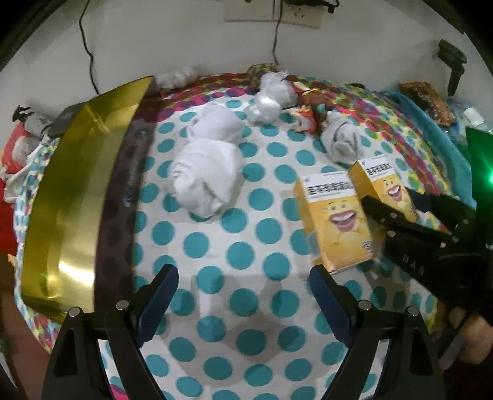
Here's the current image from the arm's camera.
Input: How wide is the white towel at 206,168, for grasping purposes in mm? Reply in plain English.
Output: 57 millimetres wide.
